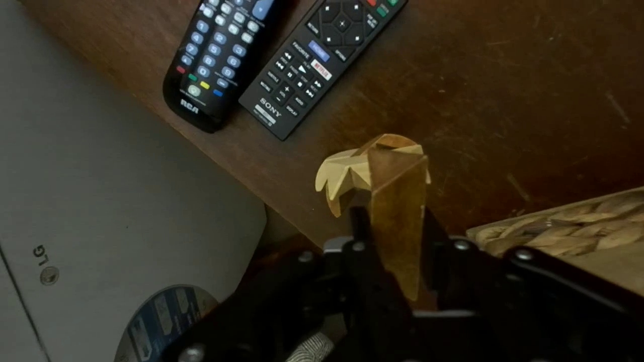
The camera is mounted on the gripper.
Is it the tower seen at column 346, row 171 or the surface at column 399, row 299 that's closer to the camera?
surface at column 399, row 299
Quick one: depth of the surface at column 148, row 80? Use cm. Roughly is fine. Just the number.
28
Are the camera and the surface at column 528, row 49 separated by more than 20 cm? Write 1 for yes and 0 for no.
1
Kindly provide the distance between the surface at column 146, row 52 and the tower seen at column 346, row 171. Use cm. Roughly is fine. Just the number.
18
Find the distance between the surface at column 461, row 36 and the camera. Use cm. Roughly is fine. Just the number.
26
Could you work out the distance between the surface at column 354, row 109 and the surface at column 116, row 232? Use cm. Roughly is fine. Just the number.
27
